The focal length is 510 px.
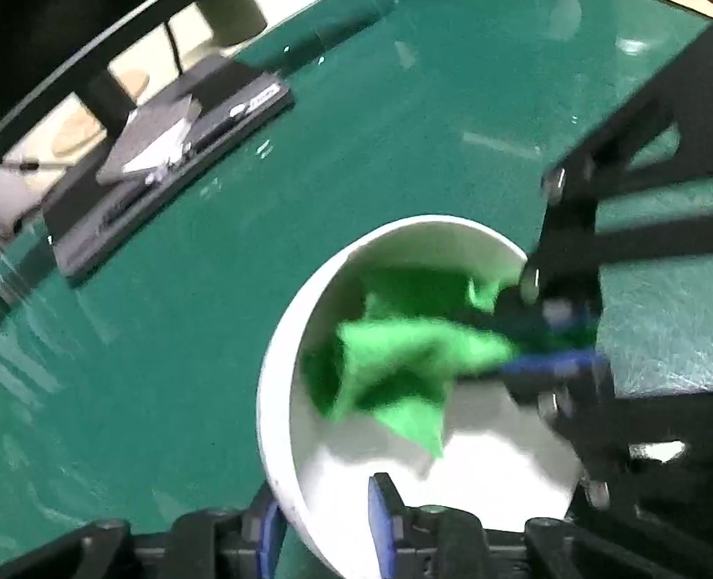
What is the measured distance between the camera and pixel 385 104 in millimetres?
328

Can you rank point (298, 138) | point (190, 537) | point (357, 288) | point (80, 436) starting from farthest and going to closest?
point (298, 138) > point (80, 436) > point (357, 288) > point (190, 537)

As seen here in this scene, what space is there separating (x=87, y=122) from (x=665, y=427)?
29.98 inches

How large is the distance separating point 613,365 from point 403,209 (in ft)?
0.44

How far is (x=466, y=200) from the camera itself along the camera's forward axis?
0.841 feet

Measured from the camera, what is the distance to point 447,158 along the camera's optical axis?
0.914 feet

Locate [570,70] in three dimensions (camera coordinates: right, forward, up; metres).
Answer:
(0.140, 0.294, 0.148)

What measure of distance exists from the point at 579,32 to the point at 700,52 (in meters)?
0.29

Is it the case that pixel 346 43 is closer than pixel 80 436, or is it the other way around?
pixel 80 436

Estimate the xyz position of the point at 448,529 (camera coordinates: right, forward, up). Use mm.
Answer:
(19, 91, -46)

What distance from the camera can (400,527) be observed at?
100mm

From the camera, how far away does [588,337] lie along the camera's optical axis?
0.14 meters

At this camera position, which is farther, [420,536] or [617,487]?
[617,487]

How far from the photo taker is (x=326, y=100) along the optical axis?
0.35m

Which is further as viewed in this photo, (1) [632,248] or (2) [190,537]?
(1) [632,248]

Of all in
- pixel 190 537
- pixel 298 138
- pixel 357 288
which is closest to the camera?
pixel 190 537

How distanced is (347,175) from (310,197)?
0.084 ft

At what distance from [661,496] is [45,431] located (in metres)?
0.32

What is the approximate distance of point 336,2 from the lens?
469 mm

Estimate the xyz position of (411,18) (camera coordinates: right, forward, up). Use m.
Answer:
(0.049, 0.395, 0.234)

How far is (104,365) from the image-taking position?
0.28 m

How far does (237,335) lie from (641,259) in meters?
0.20

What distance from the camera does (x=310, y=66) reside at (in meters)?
0.40
